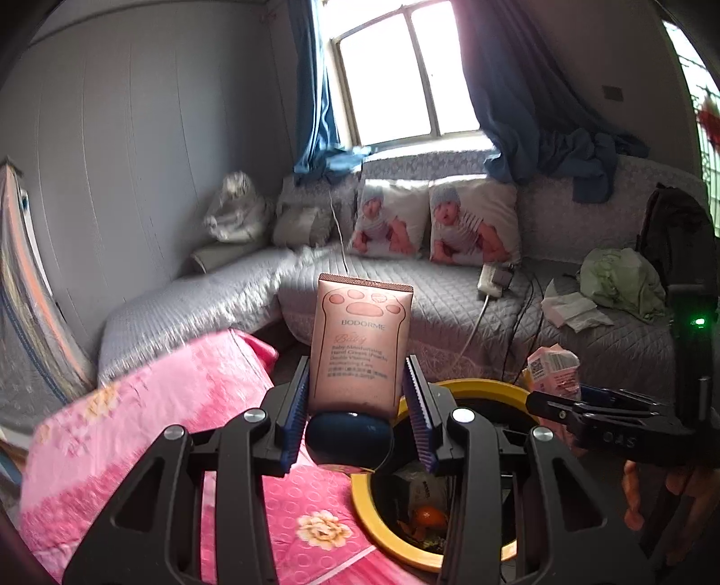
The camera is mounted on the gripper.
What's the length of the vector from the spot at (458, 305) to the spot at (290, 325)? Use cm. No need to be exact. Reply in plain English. Close to 78 centimeters.
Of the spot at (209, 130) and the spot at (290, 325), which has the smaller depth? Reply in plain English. the spot at (290, 325)
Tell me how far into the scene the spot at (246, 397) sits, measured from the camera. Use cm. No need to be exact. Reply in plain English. 39 centimeters from the camera.
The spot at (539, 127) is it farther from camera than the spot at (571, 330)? Yep.
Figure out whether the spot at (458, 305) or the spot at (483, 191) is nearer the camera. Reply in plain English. The spot at (458, 305) is closer.
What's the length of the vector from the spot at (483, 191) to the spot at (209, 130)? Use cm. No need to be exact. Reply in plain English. Roughly 197 centimeters in a straight line.
